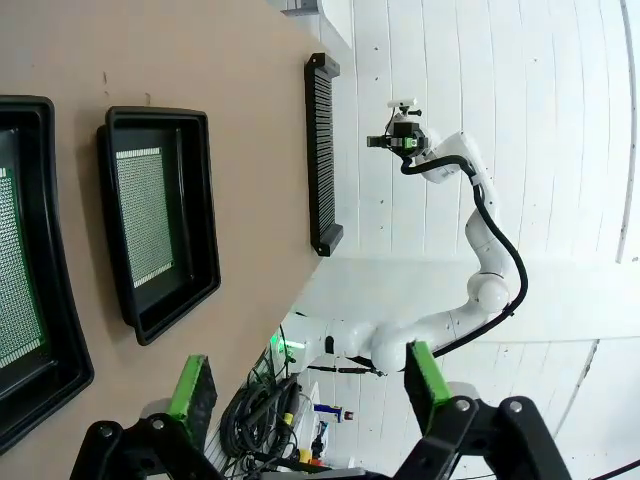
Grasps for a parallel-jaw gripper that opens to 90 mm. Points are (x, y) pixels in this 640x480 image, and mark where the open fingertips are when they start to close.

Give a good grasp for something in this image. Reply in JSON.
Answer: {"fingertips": [[90, 287], [135, 257]]}

